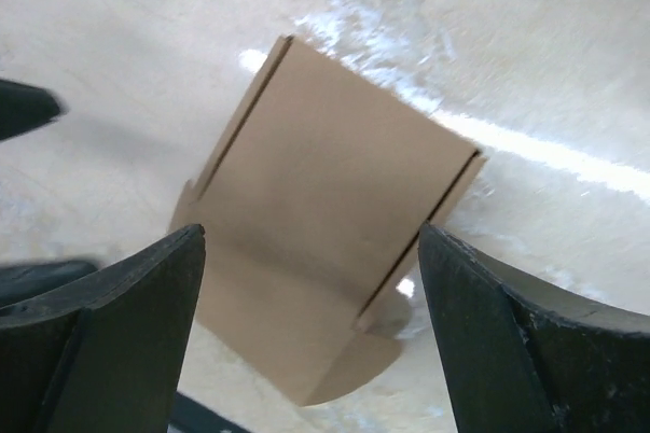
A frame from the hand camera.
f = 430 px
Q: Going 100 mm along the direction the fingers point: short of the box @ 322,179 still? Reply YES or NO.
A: NO
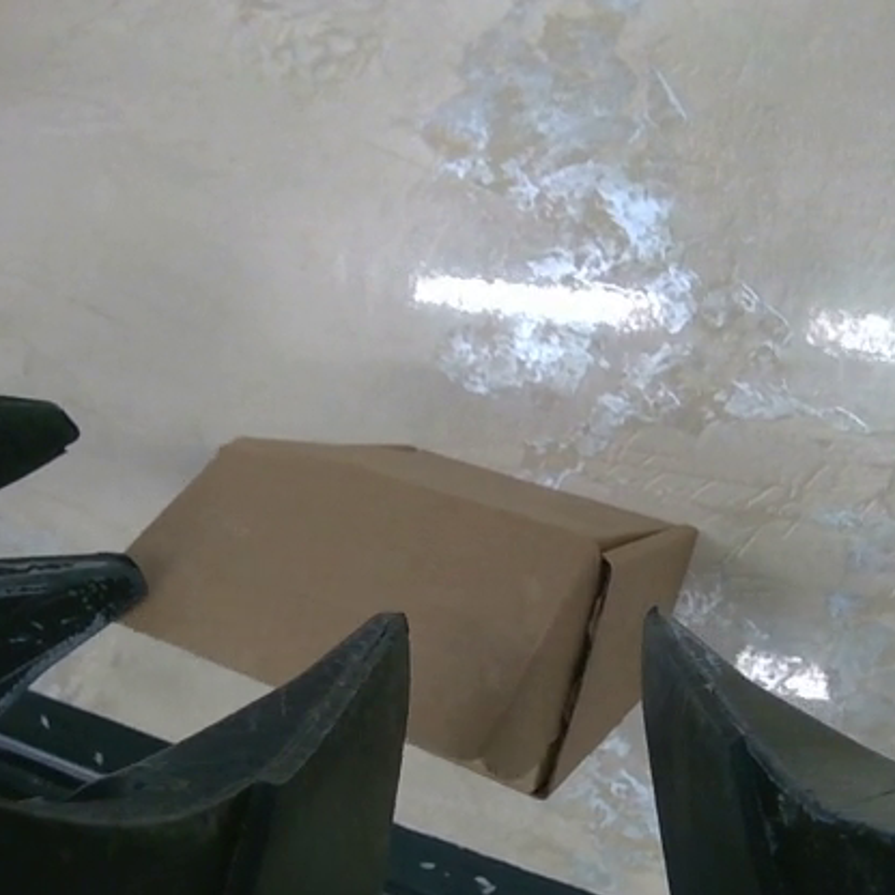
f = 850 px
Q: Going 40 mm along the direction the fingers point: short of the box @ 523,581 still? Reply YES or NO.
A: NO
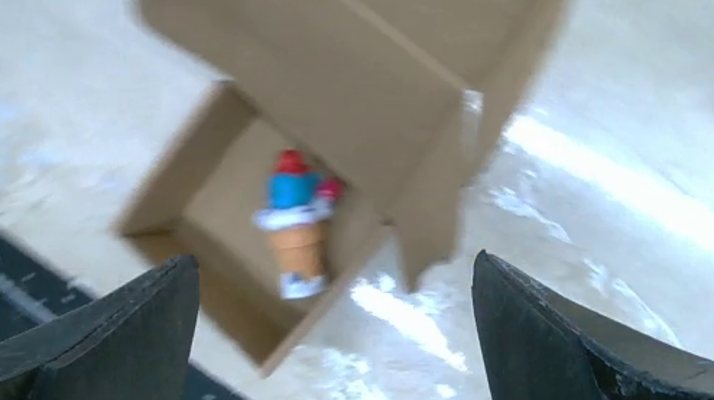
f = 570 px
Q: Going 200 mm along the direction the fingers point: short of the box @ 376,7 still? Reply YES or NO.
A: NO
